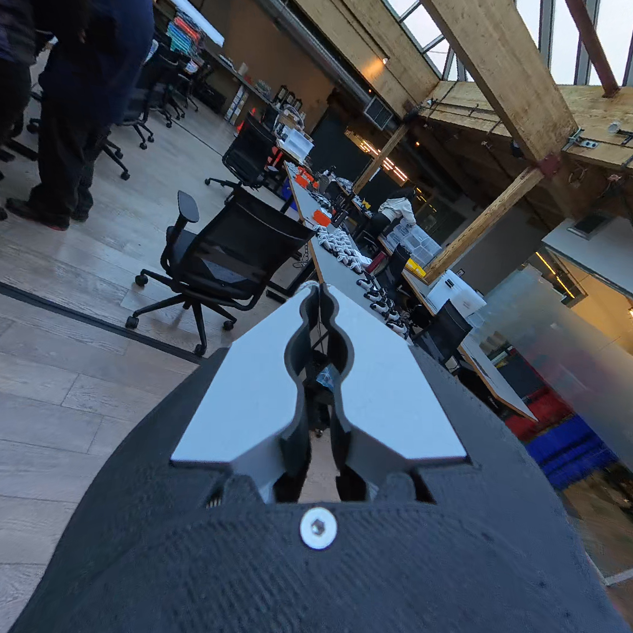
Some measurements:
How much distance separates the camera from pixel x=147, y=180, in cm?
300 centimetres

How much distance separates the camera from pixel x=453, y=386, in cm?
8 centimetres

How much distance separates the camera from pixel x=195, y=192, in cm?
352 centimetres

How much distance separates the camera from pixel x=72, y=276, in cm?
168 centimetres

How much distance separates the camera from pixel x=49, y=154, in cm?
149 centimetres

